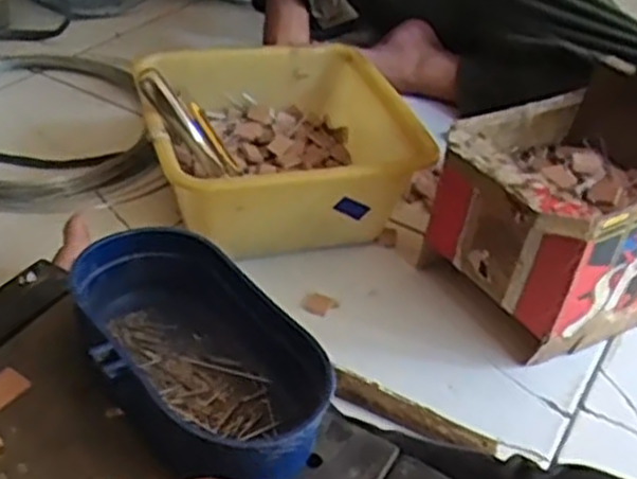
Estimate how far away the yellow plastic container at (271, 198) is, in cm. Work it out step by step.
Opposite edges: (154, 149), (439, 149)
True size ~ 30.6 cm
Size in pixels = 439 - 154 = 285 px
Focal length ~ 800 px
Depth = focal length * true size / size in pixels = 800 * 30.6 / 285 = 85.9 cm
